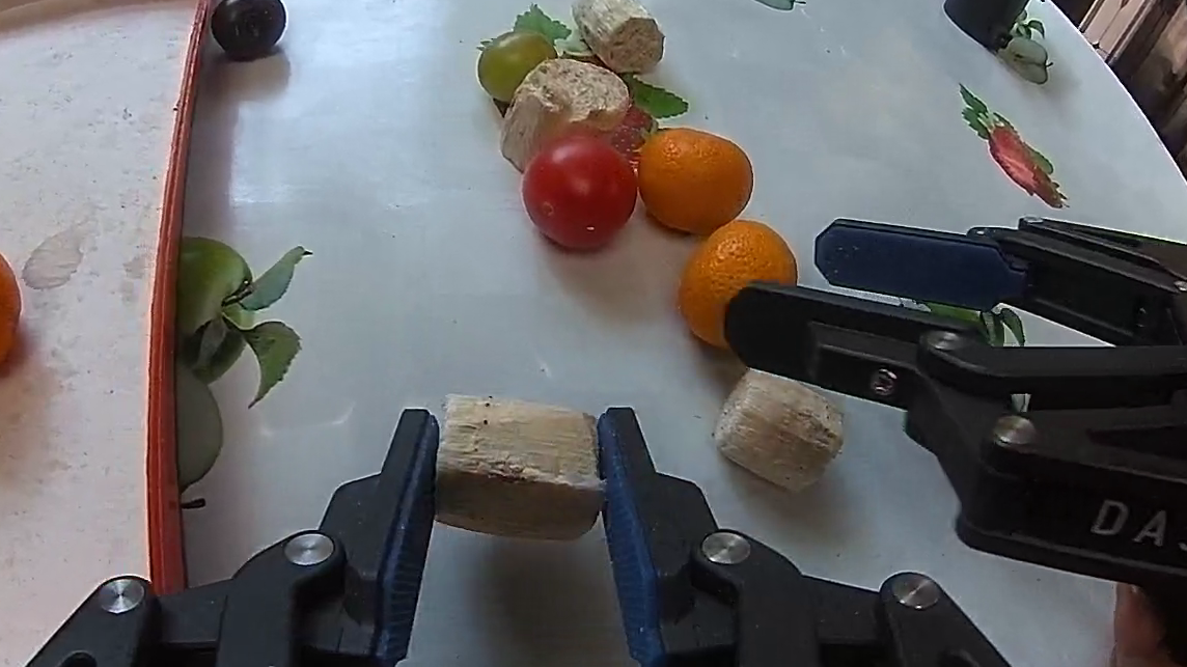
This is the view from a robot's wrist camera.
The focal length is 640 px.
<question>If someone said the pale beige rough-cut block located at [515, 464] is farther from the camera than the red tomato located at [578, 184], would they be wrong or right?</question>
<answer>wrong</answer>
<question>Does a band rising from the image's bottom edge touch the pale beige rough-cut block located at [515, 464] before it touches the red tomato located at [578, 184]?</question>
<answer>yes</answer>
